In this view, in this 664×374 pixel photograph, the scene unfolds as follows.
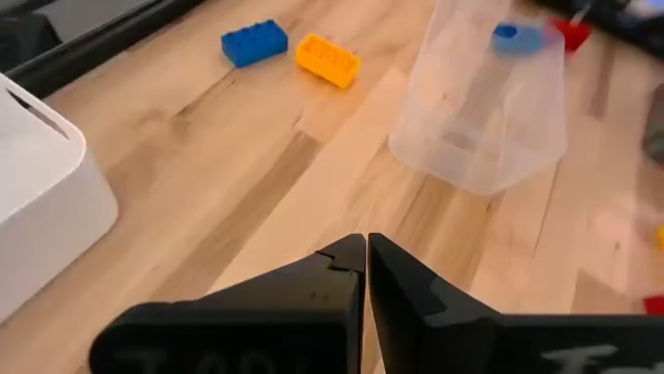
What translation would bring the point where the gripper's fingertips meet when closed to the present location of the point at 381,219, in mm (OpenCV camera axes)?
(31, 7, 195)

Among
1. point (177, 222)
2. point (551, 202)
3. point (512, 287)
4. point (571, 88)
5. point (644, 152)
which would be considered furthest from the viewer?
point (571, 88)

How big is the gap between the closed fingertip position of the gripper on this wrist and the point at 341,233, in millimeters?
183

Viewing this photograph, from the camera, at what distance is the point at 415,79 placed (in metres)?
0.403

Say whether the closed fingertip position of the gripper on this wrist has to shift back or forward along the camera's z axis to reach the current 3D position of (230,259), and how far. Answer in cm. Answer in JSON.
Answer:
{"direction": "forward", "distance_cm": 15.4}

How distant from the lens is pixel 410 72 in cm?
41.0

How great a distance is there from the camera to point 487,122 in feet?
1.281

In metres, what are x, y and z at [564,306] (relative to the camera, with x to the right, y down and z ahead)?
(0.204, 0.104, 0.295)

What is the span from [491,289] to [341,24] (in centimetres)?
35.4

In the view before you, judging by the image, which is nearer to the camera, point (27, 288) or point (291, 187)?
point (27, 288)

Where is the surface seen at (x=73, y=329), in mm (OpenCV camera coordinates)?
(-175, 93, 222)

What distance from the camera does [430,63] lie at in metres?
0.423

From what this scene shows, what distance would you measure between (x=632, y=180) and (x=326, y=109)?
1.200ft

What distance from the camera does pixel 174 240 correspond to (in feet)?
0.862

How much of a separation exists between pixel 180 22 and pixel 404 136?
0.285 metres

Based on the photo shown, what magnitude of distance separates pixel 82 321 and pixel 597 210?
476mm

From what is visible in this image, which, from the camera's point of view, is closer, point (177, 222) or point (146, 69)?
point (177, 222)

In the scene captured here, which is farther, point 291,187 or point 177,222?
point 291,187

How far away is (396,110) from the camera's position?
374mm

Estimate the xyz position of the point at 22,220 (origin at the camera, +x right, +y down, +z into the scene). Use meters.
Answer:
(-0.168, 0.016, 0.178)

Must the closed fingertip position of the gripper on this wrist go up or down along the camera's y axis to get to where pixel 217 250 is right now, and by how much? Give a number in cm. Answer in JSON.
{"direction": "down", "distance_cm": 2.9}

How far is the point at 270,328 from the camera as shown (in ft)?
0.114

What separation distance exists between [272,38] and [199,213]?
21.0 cm

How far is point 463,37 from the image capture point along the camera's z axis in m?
0.464

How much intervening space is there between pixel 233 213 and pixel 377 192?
0.131m

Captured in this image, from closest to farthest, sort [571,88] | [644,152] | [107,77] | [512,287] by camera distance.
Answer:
[512,287]
[107,77]
[644,152]
[571,88]

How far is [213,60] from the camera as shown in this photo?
0.360m
